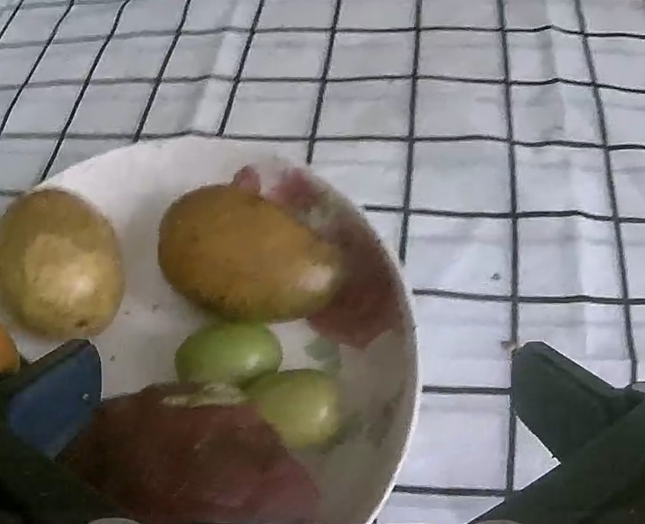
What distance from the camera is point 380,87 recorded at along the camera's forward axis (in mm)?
319

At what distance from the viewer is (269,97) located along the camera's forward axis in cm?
32.6

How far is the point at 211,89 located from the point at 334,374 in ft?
0.57

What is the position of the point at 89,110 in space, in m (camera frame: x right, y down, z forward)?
(-0.128, -0.082, 0.340)

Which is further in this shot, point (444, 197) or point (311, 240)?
point (444, 197)

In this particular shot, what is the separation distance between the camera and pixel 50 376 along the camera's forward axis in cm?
11.0

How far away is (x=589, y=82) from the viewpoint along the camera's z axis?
0.30m

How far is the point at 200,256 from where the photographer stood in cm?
23.5

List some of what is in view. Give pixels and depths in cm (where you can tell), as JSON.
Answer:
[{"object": "dark red fruit", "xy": [197, 455]}, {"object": "checked tablecloth", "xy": [492, 68], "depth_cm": 31.4}]

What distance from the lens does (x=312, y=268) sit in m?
0.23

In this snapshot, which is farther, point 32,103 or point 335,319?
point 32,103

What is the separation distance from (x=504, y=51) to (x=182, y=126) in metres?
0.17

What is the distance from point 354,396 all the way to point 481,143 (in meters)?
0.13

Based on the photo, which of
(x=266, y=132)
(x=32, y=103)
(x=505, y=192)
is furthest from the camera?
(x=32, y=103)

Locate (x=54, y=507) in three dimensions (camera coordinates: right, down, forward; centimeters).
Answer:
(-2.8, 2.6, 6.2)

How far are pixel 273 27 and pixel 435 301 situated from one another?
0.19 metres

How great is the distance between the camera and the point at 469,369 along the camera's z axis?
241 mm

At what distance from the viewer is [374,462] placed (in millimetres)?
206
